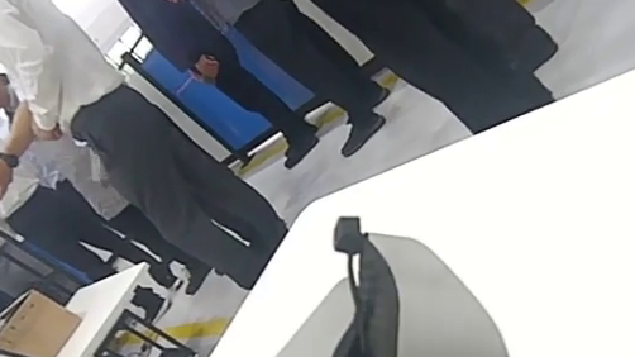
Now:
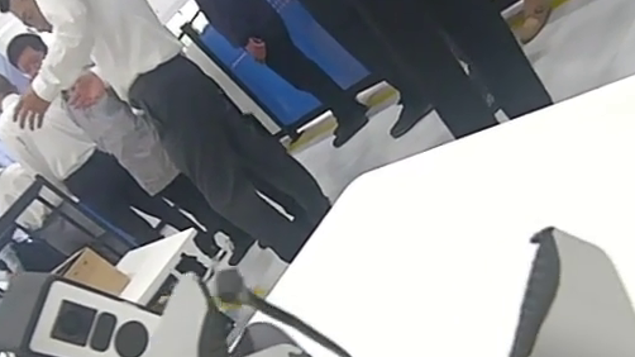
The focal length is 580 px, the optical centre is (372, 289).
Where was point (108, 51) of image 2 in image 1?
[46, 85]
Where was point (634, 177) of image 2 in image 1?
[583, 201]
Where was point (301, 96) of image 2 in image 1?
[251, 118]
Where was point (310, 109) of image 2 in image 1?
[260, 131]
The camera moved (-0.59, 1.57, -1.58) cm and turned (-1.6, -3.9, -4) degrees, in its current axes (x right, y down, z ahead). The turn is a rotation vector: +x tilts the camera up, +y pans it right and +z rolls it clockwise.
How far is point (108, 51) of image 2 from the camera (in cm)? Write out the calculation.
Match in image 1: (46, 85)
Lens distortion: too large to triangulate
Estimated depth ≈ 170.6 cm
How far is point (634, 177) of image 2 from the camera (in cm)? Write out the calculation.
Match in image 1: (583, 201)
Lens distortion: small
Without the rotation = (583, 201) rotated by (1.6, 3.9, 4) degrees = (636, 198)
Shift in y = 198 - 177 = 21 px
Pixels from centre = 198 - 289 = -91 px
Depth = (focal length × move down - pixels from centre × move ahead) / shift = (580 × 1.57 - (-91) × (-1.58)) / 21 = (910.6 - 143.78) / 21 = 766.82 / 21 = 36.5 cm
